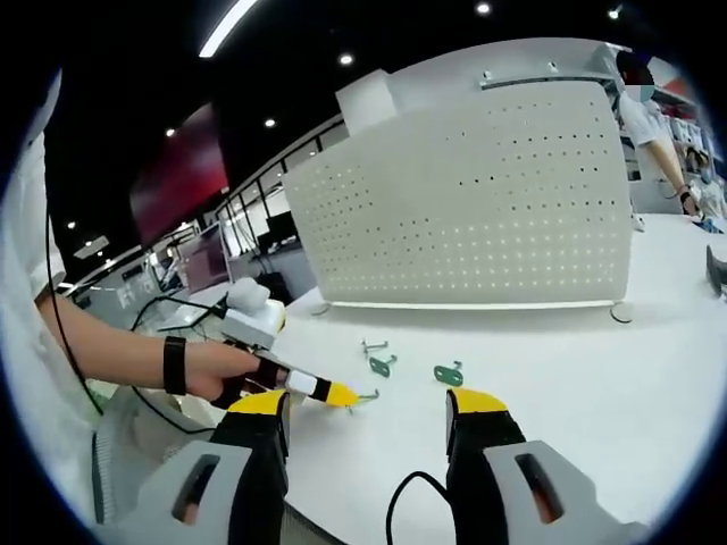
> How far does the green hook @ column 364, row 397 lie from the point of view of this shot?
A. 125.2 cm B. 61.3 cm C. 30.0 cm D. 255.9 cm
C
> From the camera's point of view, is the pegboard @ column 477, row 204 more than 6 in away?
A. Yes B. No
A
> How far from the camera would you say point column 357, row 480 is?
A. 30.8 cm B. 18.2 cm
B
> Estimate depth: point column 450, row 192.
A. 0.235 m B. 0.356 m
B
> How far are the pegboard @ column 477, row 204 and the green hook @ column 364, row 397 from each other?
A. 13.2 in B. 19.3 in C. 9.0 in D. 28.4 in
A
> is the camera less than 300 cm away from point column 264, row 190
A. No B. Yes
A
